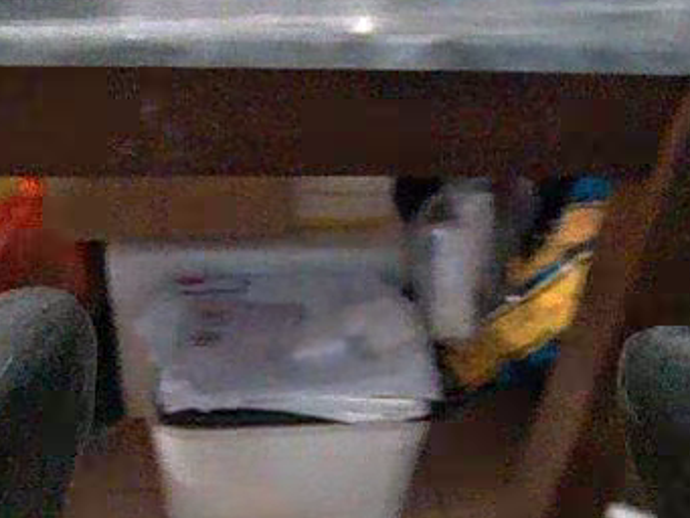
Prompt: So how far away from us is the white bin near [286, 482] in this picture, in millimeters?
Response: 975 millimeters

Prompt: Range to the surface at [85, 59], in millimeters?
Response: 409 millimeters

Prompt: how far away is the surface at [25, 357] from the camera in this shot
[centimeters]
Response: 7.9 centimeters

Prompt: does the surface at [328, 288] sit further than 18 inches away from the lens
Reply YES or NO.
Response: YES

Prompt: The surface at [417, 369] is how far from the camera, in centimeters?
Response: 93.2 centimeters

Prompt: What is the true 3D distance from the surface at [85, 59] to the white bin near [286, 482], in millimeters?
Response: 679 millimeters

